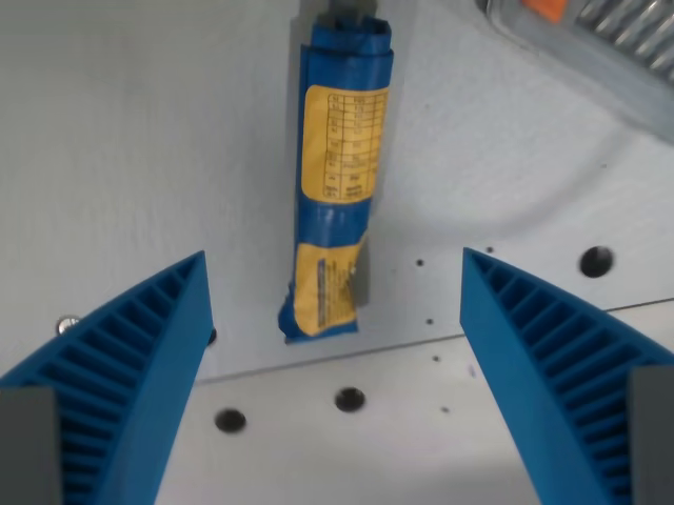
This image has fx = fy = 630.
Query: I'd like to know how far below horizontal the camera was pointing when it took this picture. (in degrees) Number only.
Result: 64
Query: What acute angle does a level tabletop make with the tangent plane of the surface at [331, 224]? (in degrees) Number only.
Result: 3
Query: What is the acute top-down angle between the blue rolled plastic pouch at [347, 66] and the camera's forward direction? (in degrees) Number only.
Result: 8
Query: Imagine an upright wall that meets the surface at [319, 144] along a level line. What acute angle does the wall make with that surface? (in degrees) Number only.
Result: 62
